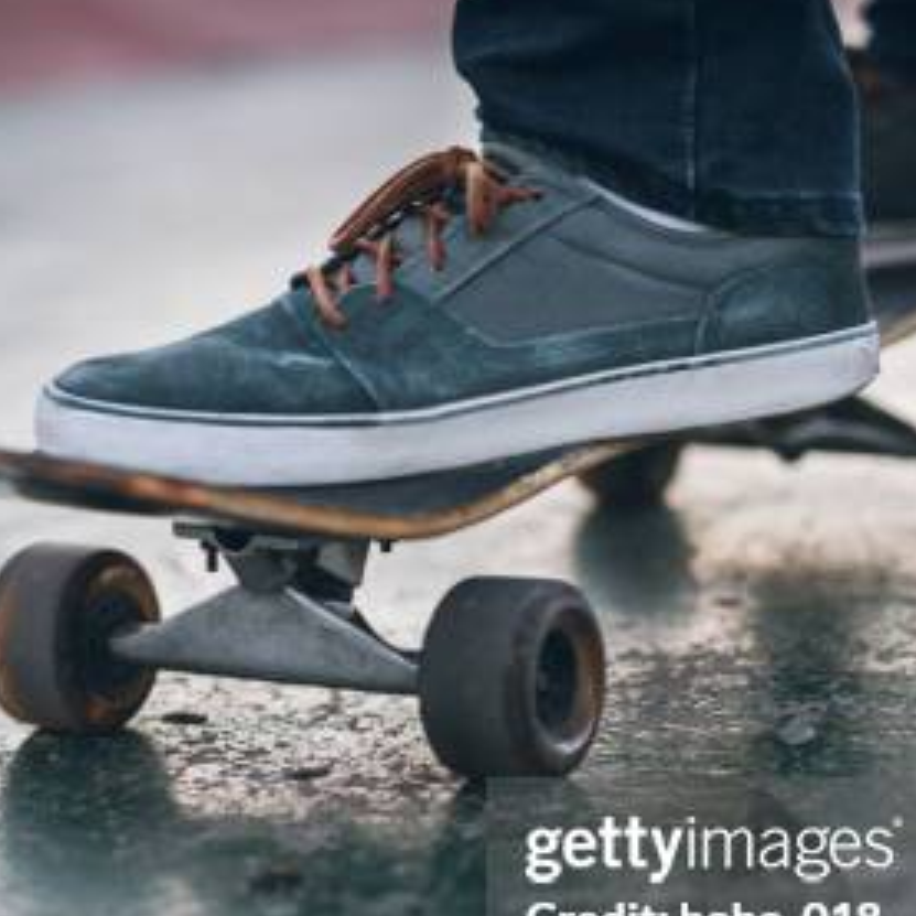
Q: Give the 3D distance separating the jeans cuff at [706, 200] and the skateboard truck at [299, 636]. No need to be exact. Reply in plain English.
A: The segment joining the jeans cuff at [706, 200] and the skateboard truck at [299, 636] has a length of 0.2 meters.
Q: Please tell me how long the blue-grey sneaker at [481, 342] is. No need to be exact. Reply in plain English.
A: At its longest, the blue-grey sneaker at [481, 342] measures roughly 0.3 meters.
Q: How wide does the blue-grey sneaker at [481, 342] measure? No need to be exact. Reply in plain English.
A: The true width of the blue-grey sneaker at [481, 342] is 0.1 meters.
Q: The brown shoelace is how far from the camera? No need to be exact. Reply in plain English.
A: Relative to the camera, the brown shoelace sits at a depth of 1.4 meters.
